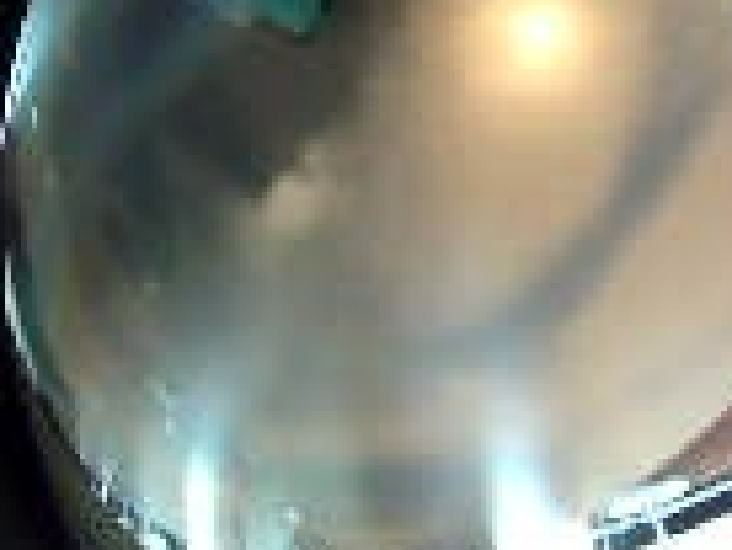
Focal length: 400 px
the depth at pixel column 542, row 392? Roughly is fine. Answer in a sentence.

In this image, the depth of pixel column 542, row 392 is roughly 14 cm.

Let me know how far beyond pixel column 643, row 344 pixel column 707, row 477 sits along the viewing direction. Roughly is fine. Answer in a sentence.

Along the viewing axis, pixel column 707, row 477 lies beyond pixel column 643, row 344 by 200 cm.

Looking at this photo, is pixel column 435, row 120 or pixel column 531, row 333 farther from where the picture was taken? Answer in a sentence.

For pixel column 435, row 120 versus pixel column 531, row 333, the deeper object is pixel column 531, row 333.

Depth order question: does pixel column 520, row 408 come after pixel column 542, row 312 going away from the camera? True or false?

true

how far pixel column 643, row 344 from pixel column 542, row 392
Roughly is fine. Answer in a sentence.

The direct distance between pixel column 643, row 344 and pixel column 542, row 392 works out to 4 cm.

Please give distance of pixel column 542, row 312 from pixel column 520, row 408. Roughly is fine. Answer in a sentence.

The vector from pixel column 542, row 312 to pixel column 520, row 408 has a length of 5 cm.

